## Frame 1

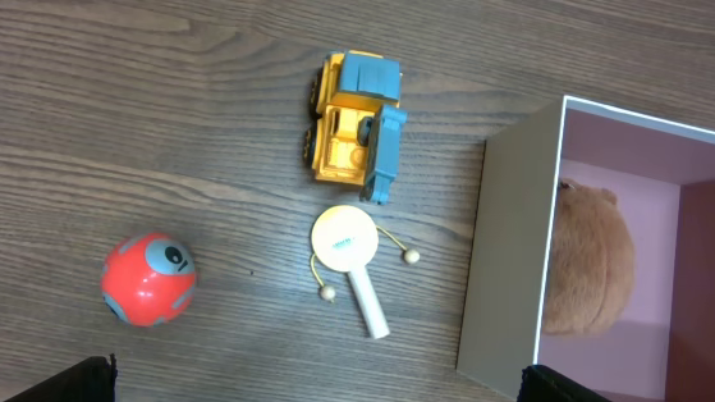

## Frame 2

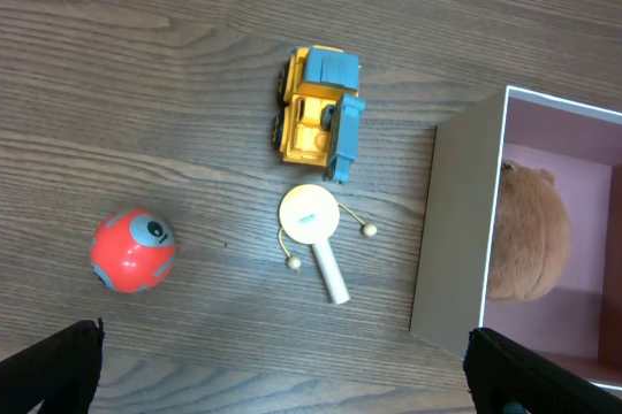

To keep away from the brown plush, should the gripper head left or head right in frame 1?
left
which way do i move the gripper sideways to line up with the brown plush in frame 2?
right
